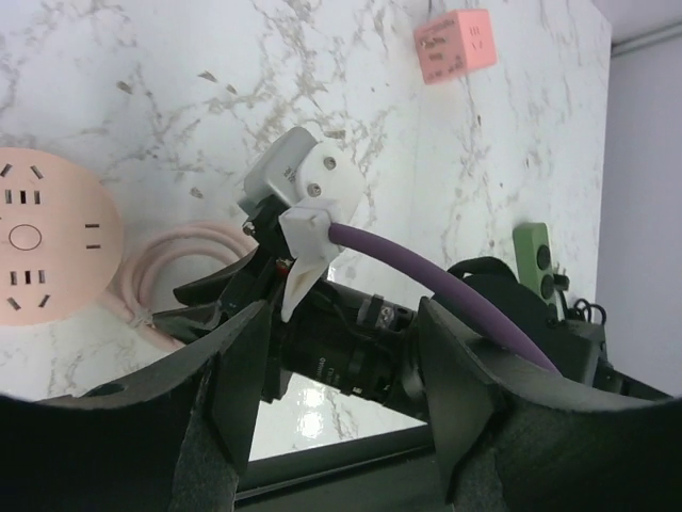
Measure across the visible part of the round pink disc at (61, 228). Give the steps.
True span ≈ 9.5 cm
Endpoints: (61, 158), (61, 318)
Apparent span = 318 - 158 = 160 px
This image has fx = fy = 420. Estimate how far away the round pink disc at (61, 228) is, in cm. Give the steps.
Depth = focal length × true span / apparent span = 420 × 9.5 / 160 = 24.9 cm
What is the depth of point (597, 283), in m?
0.836
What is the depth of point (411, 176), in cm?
46.6
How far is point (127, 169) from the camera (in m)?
0.290
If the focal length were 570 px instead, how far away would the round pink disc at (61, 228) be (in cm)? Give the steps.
Depth = focal length × true span / apparent span = 570 × 9.5 / 160 = 33.8 cm
